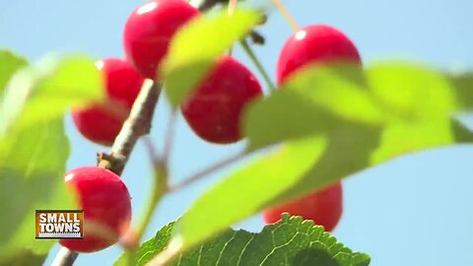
The true length of the red cherry near (221, 101), not its pixel size, is 2.3 centimeters.
Of the red cherry near (221, 101) and the large green leaf near (248, 190), the more remote from the camera is the red cherry.
